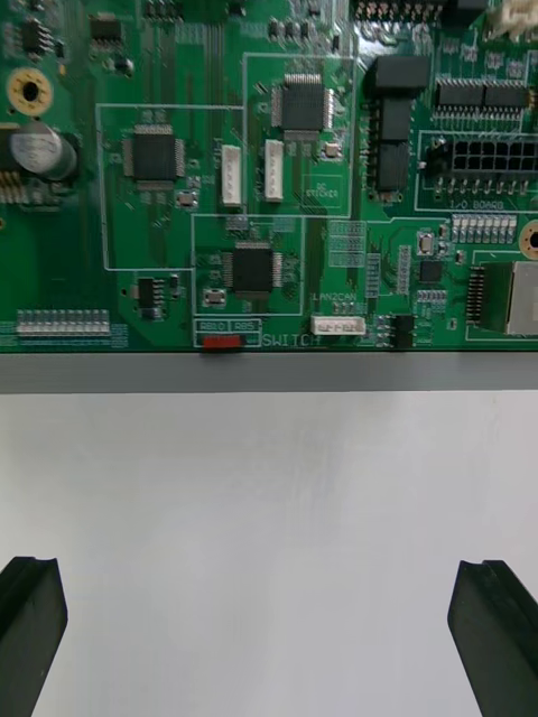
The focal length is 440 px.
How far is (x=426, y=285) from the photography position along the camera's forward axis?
0.361 feet

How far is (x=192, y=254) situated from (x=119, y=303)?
21 millimetres

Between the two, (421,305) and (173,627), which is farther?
(173,627)

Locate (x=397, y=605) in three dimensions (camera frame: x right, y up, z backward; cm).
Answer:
(8.4, -15.4, -27.4)

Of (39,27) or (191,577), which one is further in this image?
(191,577)

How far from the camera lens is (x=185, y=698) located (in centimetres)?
28.1

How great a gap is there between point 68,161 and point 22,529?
0.22m

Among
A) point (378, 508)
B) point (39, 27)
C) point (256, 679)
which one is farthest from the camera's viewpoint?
point (256, 679)

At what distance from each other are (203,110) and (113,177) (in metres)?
0.03

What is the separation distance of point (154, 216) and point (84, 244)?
0.058 ft

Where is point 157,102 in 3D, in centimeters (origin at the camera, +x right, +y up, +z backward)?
(-2.4, 5.8, -9.8)

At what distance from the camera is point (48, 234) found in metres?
0.10

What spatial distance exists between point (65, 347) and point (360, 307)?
74mm

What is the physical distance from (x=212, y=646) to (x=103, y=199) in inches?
10.90

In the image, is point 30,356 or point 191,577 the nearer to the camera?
point 30,356

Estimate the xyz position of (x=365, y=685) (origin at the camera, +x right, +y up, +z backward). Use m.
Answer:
(0.068, -0.216, -0.288)

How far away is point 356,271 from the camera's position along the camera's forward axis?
0.355ft

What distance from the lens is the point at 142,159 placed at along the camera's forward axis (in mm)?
100

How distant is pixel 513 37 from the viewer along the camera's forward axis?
0.10 metres

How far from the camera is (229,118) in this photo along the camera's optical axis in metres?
0.10

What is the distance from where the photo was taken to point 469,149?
9.9 cm

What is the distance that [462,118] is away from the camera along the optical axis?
0.331 feet

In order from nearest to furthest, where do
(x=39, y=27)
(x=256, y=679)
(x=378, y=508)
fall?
(x=39, y=27)
(x=378, y=508)
(x=256, y=679)
